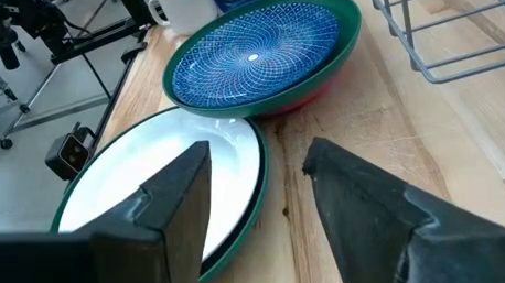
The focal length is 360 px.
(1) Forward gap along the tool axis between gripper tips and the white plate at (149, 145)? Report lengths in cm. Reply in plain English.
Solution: Roughly 30.3 centimetres.
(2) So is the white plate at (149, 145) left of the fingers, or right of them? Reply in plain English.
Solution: My answer: left.
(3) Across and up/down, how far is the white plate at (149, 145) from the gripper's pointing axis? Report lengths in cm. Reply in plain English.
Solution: Move the gripper 11.1 centimetres left and 15.8 centimetres down.
